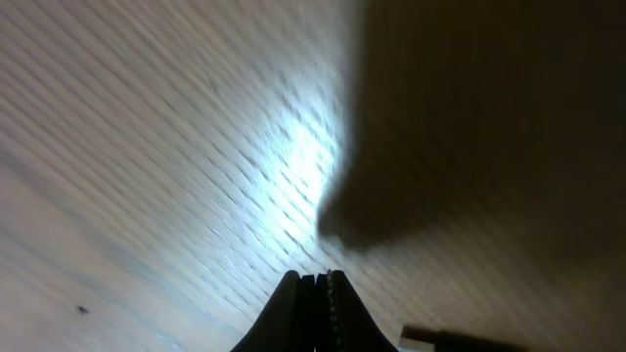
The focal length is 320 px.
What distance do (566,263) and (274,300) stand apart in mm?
81

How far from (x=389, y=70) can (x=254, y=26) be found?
0.035 m

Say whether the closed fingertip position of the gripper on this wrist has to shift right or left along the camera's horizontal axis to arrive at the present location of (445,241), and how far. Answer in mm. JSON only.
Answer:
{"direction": "right", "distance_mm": 40}

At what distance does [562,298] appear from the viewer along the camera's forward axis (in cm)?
9.4

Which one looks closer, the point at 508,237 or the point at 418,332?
the point at 508,237

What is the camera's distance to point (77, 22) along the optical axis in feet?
0.294

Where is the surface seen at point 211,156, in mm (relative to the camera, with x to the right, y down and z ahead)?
(-33, -6, 100)

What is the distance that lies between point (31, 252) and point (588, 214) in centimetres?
22.7

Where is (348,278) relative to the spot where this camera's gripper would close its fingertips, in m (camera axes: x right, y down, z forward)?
(0.013, 0.002, 0.016)

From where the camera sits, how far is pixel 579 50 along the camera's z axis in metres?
0.064

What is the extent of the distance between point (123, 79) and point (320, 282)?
0.274 feet

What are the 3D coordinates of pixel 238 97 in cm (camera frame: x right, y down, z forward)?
(-2.1, -2.2, 8.8)

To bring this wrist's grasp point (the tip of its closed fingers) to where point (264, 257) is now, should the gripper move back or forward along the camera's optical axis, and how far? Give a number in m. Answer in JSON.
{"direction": "forward", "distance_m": 0.021}

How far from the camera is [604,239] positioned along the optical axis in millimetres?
82

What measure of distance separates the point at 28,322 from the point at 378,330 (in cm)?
24.4

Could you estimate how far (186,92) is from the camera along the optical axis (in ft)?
0.301

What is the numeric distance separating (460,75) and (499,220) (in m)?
0.042

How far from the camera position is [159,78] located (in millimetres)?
92

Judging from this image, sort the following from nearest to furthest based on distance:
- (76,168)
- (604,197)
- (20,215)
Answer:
(604,197), (76,168), (20,215)

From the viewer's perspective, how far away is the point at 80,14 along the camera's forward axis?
8.8 centimetres

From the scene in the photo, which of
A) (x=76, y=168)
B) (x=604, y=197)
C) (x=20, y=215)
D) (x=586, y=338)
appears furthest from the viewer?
(x=20, y=215)

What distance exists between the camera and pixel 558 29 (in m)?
0.063

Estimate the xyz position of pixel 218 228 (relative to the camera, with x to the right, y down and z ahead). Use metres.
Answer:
(-0.035, 0.019, 0.115)

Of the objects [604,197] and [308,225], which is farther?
[308,225]

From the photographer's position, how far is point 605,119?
69 millimetres

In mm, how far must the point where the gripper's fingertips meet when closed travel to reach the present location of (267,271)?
30

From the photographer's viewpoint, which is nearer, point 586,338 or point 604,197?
point 604,197
